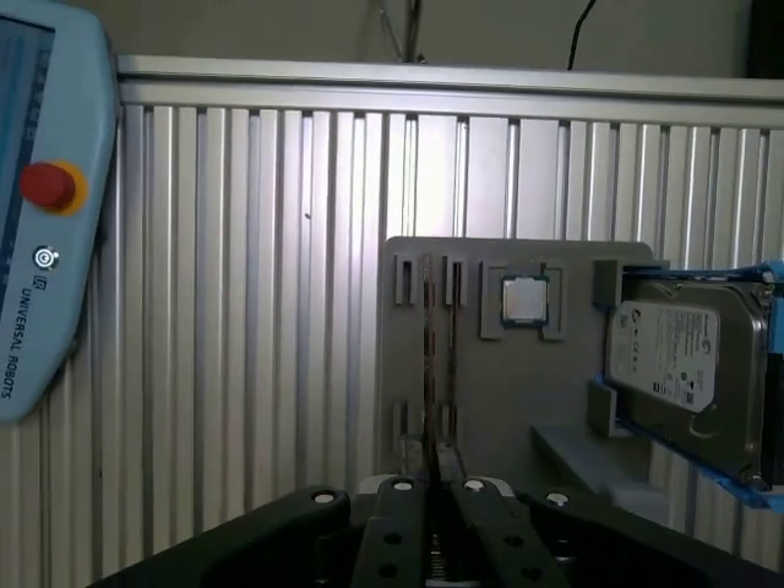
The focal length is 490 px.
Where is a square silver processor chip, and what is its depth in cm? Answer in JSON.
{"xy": [526, 300], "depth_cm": 35.3}
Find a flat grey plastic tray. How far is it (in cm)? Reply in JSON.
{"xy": [491, 392], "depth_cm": 36.6}
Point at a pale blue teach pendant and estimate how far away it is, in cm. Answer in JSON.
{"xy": [30, 185], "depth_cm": 30.9}
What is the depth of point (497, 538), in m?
0.086
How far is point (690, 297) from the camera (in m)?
0.268
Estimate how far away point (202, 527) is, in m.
0.375
